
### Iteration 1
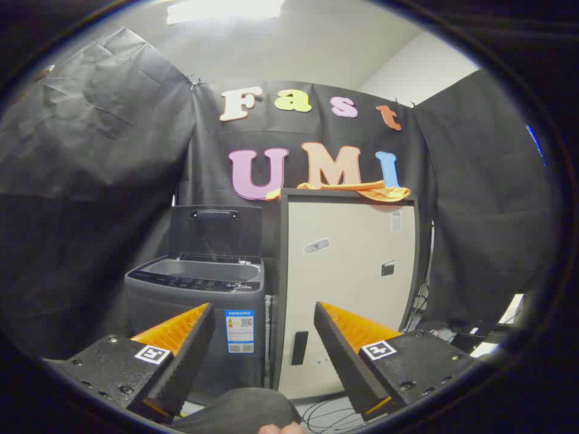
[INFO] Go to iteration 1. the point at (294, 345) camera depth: 35 centimeters

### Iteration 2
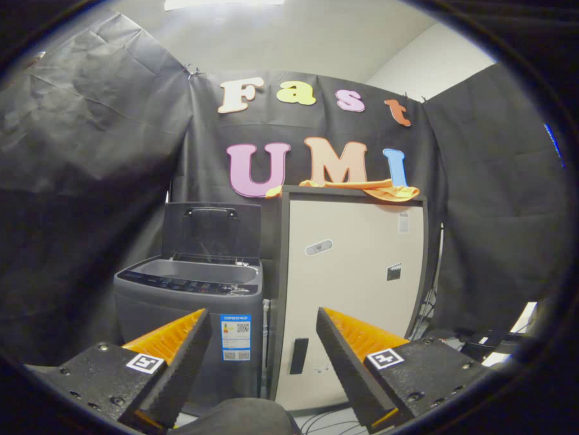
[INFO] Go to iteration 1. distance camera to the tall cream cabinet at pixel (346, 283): 40 centimeters

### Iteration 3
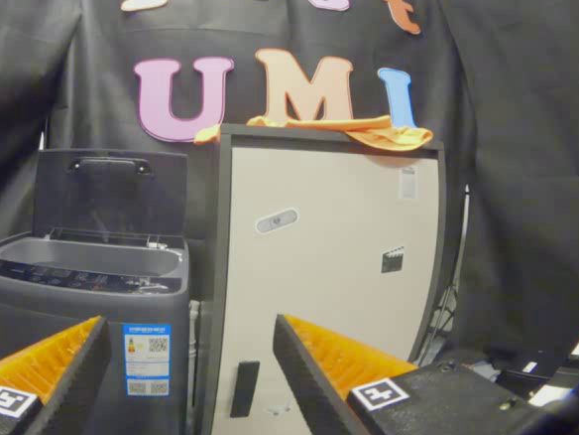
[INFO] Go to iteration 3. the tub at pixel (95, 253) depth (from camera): 56 centimeters

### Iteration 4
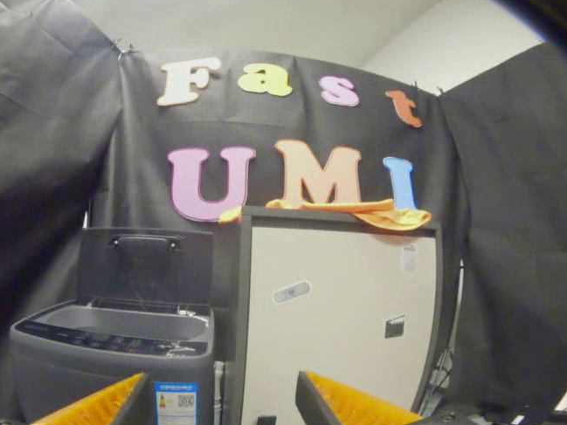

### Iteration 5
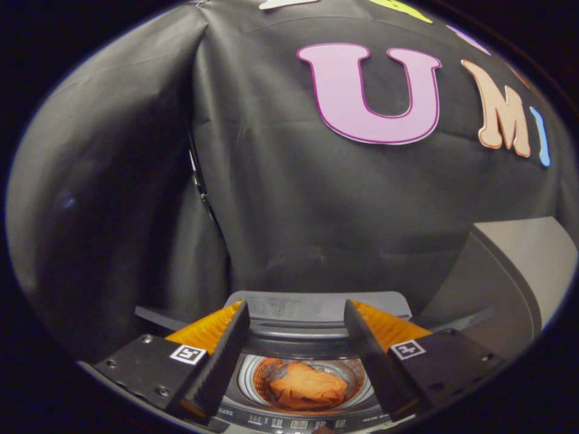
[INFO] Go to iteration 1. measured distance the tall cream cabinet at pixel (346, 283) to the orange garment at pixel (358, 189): 24 centimeters
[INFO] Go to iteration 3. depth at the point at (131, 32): 77 centimeters
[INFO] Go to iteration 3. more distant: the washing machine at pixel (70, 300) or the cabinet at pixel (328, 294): the cabinet
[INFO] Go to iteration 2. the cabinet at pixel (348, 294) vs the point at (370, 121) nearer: the cabinet at pixel (348, 294)
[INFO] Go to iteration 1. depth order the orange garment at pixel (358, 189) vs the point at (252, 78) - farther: the point at (252, 78)
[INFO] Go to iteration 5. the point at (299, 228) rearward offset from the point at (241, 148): 13 centimeters
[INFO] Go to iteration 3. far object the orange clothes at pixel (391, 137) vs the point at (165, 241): the point at (165, 241)
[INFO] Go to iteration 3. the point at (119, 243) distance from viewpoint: 61 centimeters
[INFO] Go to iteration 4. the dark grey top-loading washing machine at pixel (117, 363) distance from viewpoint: 27 centimeters
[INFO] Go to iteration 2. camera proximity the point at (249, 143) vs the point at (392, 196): the point at (392, 196)
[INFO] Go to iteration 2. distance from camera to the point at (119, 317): 30 centimeters
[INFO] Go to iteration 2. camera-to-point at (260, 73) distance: 100 centimeters
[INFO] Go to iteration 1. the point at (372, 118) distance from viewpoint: 109 centimeters
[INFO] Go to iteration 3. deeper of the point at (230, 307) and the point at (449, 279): the point at (449, 279)
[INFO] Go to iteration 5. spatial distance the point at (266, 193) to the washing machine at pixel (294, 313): 30 centimeters
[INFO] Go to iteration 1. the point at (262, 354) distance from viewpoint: 35 centimeters
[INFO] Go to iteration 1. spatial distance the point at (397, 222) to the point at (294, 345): 41 centimeters
